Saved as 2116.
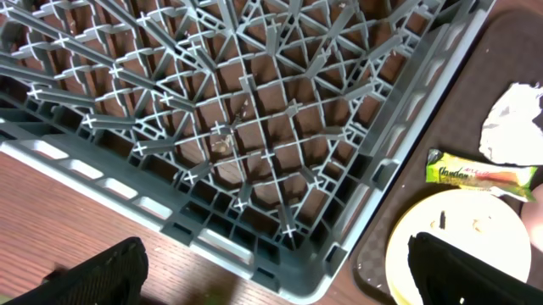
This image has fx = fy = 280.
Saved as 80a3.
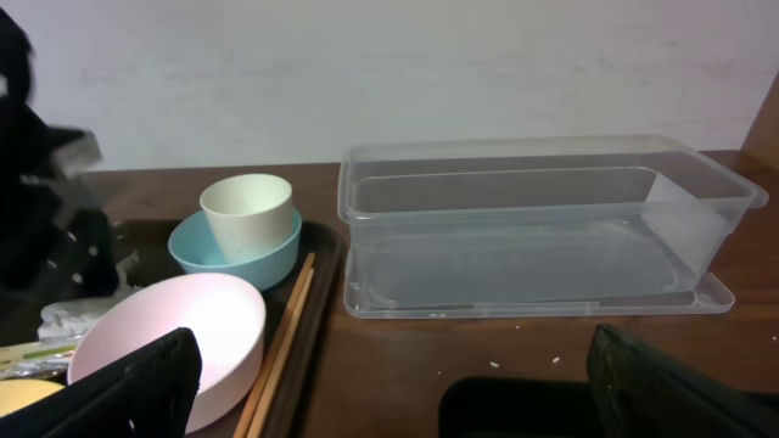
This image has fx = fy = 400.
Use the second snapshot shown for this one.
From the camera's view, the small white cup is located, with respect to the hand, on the left.
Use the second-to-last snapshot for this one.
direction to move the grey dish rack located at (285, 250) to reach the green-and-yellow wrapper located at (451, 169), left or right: right
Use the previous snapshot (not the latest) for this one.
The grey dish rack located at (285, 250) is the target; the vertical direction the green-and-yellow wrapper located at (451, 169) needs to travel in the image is down.
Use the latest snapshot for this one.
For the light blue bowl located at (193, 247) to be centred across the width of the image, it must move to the right.
